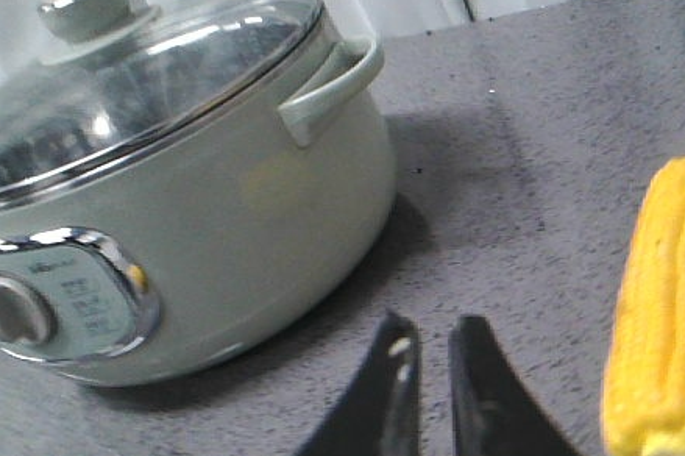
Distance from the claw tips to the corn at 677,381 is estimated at 158 millimeters.
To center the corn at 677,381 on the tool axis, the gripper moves 81 millimeters right and 82 millimeters down.
